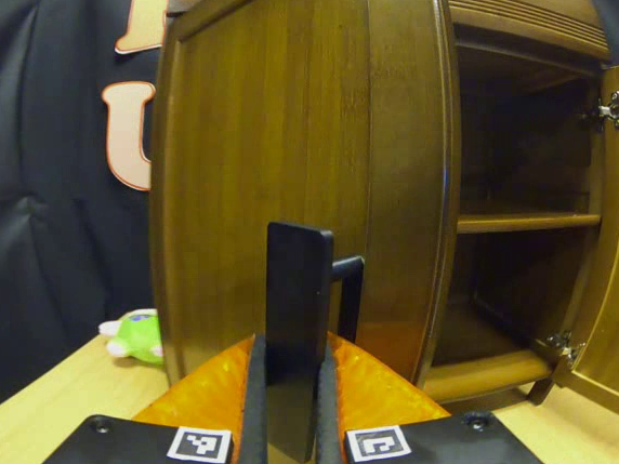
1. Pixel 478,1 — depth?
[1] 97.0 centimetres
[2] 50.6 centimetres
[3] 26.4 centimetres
[3]
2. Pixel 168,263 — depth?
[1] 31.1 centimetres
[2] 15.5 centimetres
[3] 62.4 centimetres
[1]
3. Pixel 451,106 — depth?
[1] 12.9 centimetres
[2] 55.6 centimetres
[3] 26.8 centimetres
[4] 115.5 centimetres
[1]
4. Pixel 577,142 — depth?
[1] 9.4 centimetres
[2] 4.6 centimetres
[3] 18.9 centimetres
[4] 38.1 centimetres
[4]
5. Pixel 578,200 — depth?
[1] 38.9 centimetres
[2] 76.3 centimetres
[1]
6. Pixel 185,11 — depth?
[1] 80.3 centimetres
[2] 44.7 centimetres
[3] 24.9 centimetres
[3]
